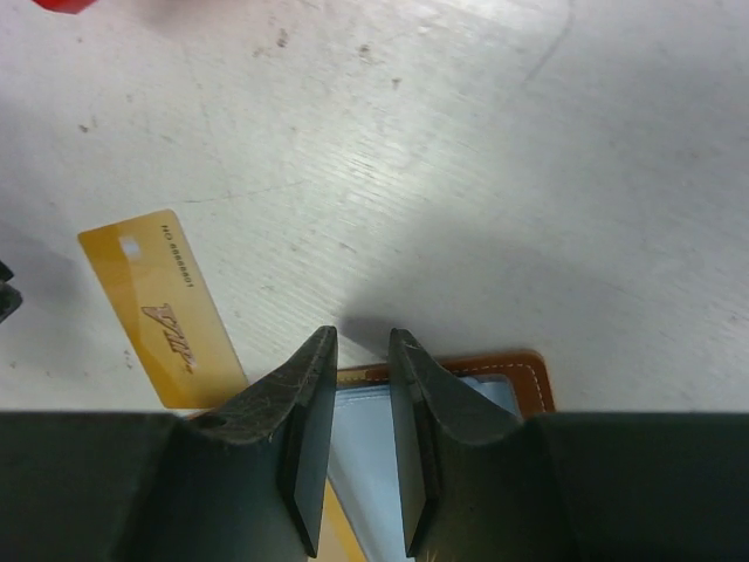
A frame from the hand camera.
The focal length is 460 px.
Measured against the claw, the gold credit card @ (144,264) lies left.
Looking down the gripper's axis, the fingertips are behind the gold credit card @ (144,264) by 3.6 cm.
